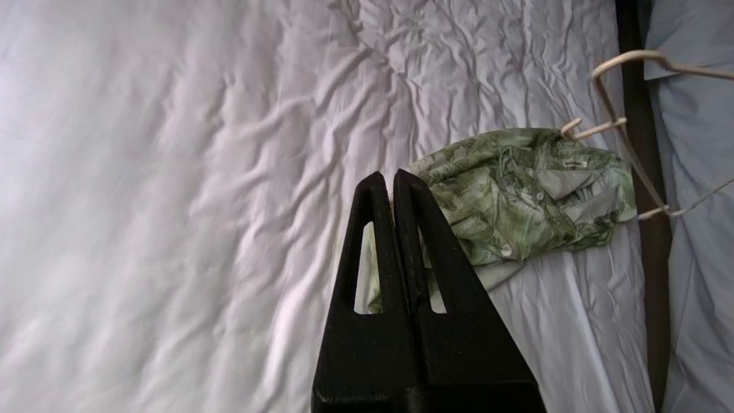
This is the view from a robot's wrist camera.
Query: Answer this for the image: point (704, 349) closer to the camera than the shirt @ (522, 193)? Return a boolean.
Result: false
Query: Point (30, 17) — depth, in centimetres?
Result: 46.5 centimetres
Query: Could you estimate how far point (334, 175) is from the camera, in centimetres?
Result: 60.6 centimetres
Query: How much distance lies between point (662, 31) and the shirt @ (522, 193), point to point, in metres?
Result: 1.241 metres
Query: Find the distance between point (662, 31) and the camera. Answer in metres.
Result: 1.464 metres
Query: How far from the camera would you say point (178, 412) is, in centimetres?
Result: 43.6 centimetres
